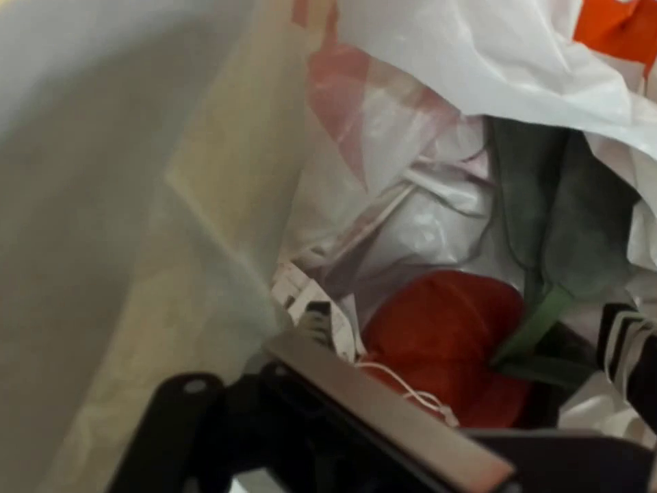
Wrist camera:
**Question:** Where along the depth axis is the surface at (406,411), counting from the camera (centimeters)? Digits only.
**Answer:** 8.9

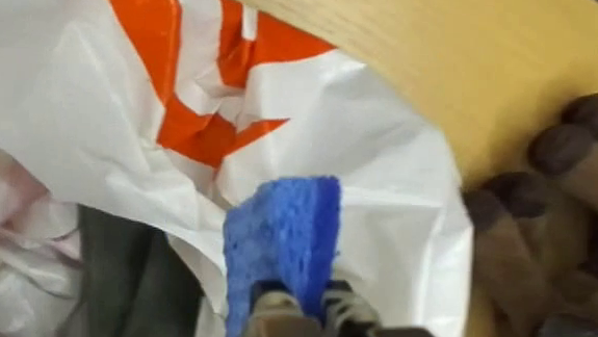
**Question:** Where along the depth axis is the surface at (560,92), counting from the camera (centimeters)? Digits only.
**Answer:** 41.7

